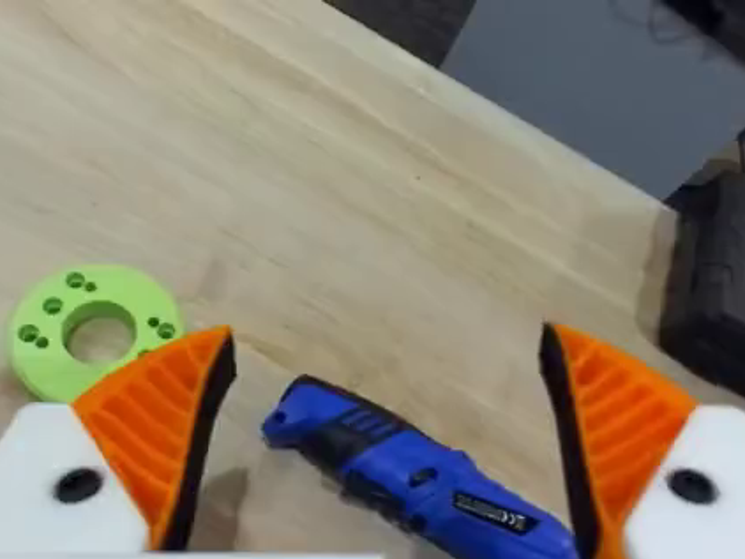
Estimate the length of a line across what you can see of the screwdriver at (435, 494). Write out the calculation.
Actual size ~ 5.3 cm
Opposite edges: (413, 533), (460, 451)
Size in pixels = sqrt((460 - 413)**2 + (533 - 451)**2) = 95 px
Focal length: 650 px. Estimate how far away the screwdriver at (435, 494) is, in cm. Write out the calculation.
Depth = focal length * actual size / size in pixels = 650 * 5.3 / 95 = 36.3 cm
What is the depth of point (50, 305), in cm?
35.6
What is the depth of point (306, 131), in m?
0.489
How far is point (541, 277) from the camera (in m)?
0.492
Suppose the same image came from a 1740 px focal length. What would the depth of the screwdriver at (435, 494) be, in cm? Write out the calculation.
Depth = focal length * actual size / size in pixels = 1740 * 5.3 / 95 = 97.1 cm
